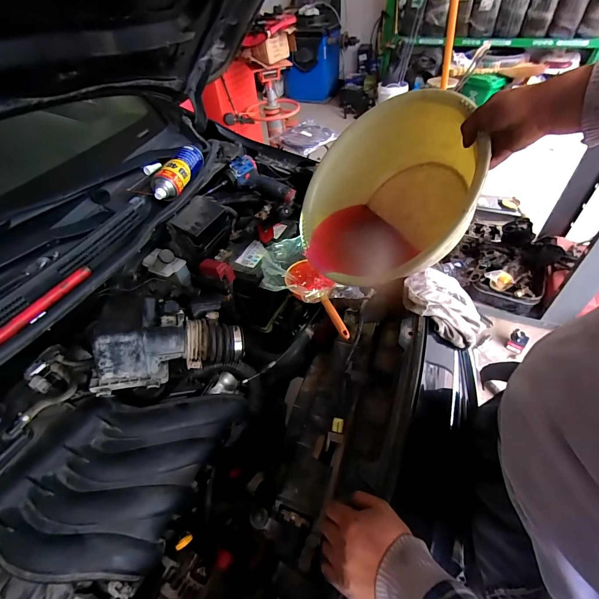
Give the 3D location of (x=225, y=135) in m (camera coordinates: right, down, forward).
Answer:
(-0.236, -0.520, 1.020)

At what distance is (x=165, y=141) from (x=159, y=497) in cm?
89.0

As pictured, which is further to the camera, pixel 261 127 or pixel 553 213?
pixel 261 127

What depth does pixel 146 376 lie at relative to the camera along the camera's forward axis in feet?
1.831

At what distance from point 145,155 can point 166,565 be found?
88.2cm

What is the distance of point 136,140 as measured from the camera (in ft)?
2.903

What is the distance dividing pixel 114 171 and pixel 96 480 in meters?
0.654

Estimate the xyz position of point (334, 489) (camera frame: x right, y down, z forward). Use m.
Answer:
(0.060, 0.325, 0.550)

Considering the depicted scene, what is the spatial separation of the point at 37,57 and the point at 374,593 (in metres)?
0.831

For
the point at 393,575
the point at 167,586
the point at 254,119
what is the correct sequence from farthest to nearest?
1. the point at 254,119
2. the point at 167,586
3. the point at 393,575

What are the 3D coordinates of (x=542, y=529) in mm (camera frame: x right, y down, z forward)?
(222, 210, 294)

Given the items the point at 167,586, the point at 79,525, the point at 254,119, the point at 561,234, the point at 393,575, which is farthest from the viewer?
the point at 254,119

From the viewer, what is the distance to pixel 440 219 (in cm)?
61.2

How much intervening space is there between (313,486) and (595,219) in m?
1.976

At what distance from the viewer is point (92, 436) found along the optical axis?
0.522 meters

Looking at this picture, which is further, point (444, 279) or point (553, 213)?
point (553, 213)

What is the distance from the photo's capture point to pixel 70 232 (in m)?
0.645

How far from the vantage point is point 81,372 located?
611mm

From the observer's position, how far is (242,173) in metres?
0.897

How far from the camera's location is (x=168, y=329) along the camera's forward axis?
1.885 feet

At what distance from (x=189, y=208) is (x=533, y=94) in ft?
2.295

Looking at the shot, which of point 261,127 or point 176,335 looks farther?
point 261,127

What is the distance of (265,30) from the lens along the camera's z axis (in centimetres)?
174.6
